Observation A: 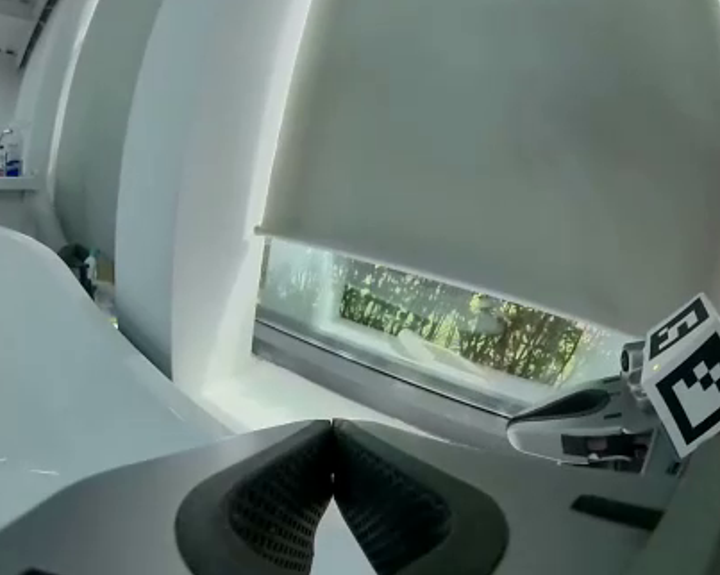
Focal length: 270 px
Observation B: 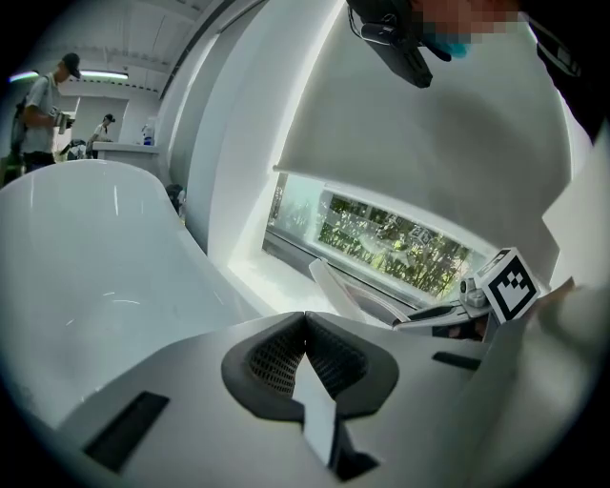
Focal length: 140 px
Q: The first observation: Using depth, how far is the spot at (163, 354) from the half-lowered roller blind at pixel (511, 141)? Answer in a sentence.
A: The distance separating the spot at (163, 354) and the half-lowered roller blind at pixel (511, 141) is roughly 62.8 cm.
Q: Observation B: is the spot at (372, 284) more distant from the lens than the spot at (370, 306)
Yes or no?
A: Yes
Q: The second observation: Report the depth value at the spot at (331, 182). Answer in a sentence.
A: The camera is separated from the spot at (331, 182) by 32.0 cm.
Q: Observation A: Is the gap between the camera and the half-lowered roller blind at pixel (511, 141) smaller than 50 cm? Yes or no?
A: Yes
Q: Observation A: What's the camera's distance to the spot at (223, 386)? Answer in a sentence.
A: The spot at (223, 386) appears at a camera distance of 49.4 cm.
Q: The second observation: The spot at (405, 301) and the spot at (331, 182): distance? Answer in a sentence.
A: Measured point to point, the spot at (405, 301) and the spot at (331, 182) are 46.6 cm apart.
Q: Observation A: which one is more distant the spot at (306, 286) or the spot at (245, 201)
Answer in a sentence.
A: Out of the spot at (306, 286) and the spot at (245, 201), the one further from the camera is the spot at (306, 286).
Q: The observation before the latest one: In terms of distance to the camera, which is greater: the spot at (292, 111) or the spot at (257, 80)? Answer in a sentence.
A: Of the spot at (292, 111) and the spot at (257, 80), the camera is farther from the spot at (292, 111).
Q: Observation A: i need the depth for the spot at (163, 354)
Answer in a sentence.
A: From where the picture was taken, the spot at (163, 354) is about 38.1 cm away.
